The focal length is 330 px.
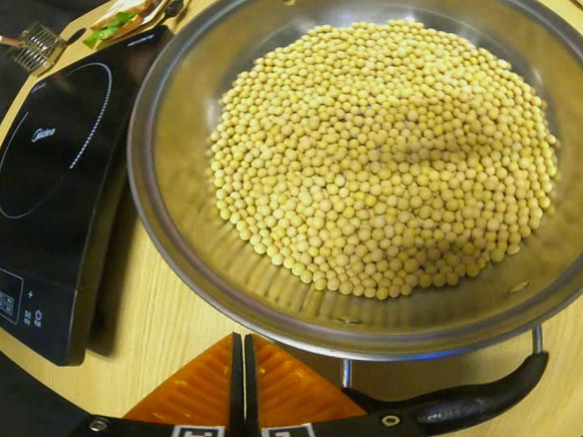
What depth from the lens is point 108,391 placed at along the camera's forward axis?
18.9 centimetres

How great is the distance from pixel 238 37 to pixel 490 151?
19.5 centimetres

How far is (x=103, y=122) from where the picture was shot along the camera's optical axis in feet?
0.701

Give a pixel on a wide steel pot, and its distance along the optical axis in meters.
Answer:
(176, 162), 0.191 meters

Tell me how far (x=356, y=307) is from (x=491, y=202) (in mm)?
95

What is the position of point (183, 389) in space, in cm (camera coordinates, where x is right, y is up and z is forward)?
(-3.3, -6.6, 8.9)

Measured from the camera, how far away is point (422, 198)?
0.164 m

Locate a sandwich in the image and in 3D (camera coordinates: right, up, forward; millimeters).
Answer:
(126, 12), at (-217, 329, 317)

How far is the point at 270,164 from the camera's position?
0.642 ft

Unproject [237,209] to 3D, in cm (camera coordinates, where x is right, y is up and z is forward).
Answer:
(-3.3, 0.6, 19.5)

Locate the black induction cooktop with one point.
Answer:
(51,182)

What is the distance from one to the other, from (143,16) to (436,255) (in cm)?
48.4

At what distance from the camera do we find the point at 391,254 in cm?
16.1

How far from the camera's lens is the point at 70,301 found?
166 mm

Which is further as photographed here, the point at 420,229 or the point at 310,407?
the point at 420,229

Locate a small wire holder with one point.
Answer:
[31, 46]

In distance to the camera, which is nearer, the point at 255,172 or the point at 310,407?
the point at 310,407

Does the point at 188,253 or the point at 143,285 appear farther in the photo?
the point at 143,285

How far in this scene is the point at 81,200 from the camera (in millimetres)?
192

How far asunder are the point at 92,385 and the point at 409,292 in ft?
0.817

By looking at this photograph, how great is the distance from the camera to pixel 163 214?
0.546 ft
